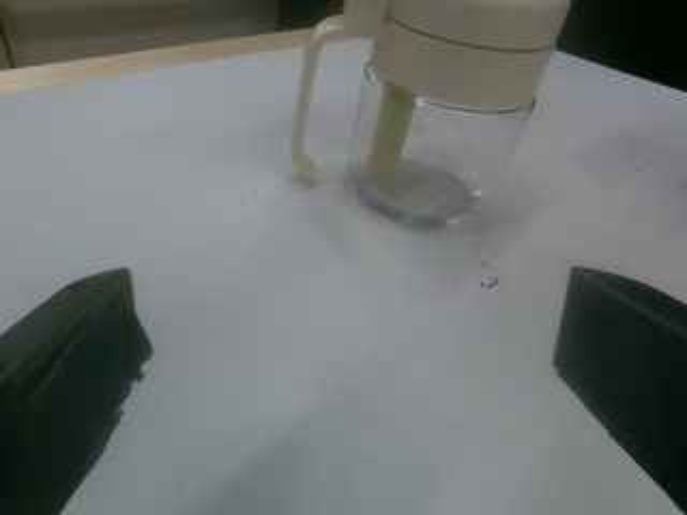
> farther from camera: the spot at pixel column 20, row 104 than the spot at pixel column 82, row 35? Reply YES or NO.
NO
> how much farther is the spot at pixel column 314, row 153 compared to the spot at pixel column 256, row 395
13.4 centimeters
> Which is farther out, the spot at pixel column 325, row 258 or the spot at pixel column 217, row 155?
The spot at pixel column 217, row 155
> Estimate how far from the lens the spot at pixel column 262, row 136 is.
30.4 centimeters
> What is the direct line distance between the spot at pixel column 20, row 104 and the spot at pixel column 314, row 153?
19.8 centimeters
